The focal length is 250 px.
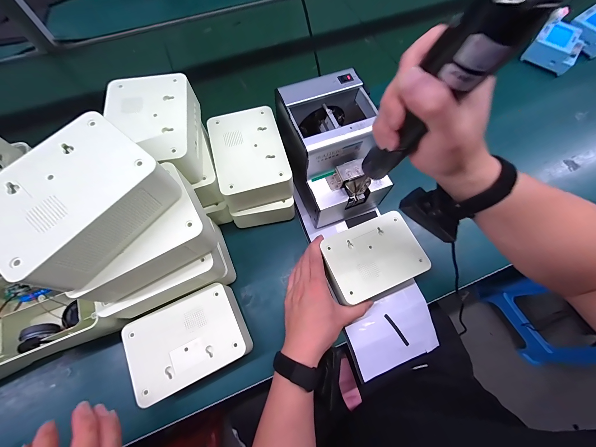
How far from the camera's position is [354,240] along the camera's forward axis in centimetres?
38.0

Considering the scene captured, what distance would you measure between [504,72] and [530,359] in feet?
3.410

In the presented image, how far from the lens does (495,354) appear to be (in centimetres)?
103.7

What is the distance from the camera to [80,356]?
1.221 feet

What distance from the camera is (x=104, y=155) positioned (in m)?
0.227

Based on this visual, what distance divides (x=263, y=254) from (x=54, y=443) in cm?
29.9

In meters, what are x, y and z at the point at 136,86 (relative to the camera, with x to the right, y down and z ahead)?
(-0.212, -0.180, 0.330)

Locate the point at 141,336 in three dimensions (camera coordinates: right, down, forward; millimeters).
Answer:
(-202, 146, 324)

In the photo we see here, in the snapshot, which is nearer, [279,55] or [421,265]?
[421,265]

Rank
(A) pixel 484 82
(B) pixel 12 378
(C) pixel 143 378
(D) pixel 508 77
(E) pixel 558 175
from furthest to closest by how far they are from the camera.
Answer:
(D) pixel 508 77
(E) pixel 558 175
(B) pixel 12 378
(C) pixel 143 378
(A) pixel 484 82

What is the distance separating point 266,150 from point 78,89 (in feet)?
2.204

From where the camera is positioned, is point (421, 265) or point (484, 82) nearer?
point (484, 82)

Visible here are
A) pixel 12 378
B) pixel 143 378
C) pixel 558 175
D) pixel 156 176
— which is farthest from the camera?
pixel 558 175

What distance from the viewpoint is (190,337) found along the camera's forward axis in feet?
1.074

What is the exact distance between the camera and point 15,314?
317mm

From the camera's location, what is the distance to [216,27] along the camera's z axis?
647 millimetres

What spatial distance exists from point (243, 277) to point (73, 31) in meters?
0.751

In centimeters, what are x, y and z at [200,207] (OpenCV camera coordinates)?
(-12.4, -2.0, 31.7)

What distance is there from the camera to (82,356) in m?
0.372

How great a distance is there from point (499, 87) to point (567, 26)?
0.571 ft

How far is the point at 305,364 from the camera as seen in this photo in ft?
0.992

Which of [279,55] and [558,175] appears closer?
[558,175]

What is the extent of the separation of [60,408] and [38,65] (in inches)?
29.50
